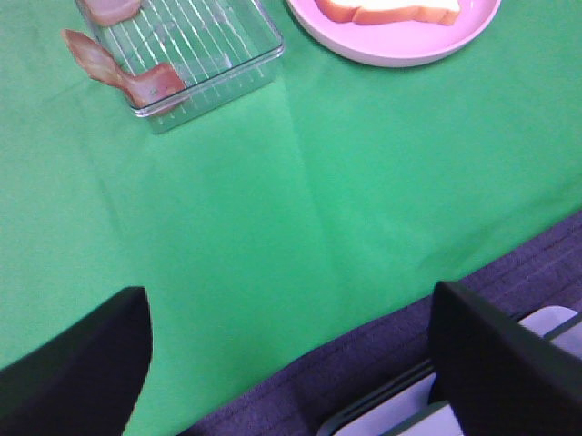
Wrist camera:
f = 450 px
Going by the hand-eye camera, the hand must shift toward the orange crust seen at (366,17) up.
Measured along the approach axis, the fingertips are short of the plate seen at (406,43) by 34 cm.
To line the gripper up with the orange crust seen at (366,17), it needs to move 8 cm right.
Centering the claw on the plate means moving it 11 cm right and 6 cm up.
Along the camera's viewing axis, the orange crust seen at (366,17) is 42 cm out.
